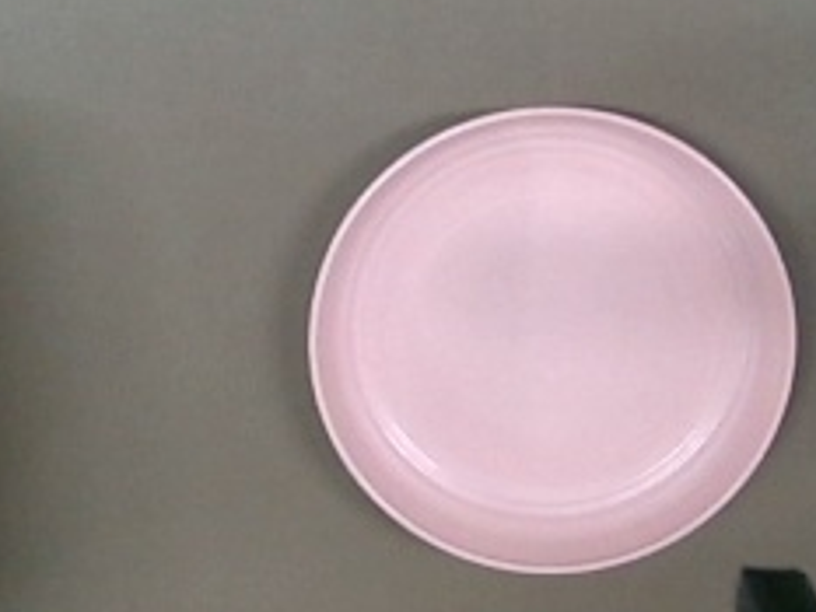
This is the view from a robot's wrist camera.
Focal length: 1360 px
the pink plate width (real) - 7.9in
